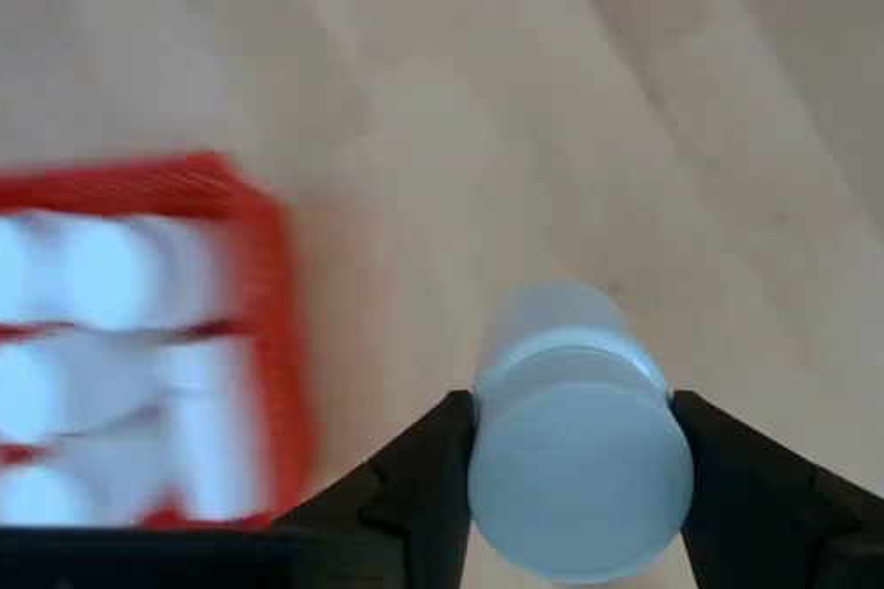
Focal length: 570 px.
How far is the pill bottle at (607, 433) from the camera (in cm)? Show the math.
True span ≈ 3.1 cm
Edge pixels: (477, 433), (682, 433)
Apparent span = 682 - 477 = 205 px
Distance from the camera = focal length · true span / apparent span = 570 · 3.1 / 205 = 8.6 cm
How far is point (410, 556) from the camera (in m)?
0.07
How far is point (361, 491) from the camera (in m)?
0.07
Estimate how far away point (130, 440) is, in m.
0.20
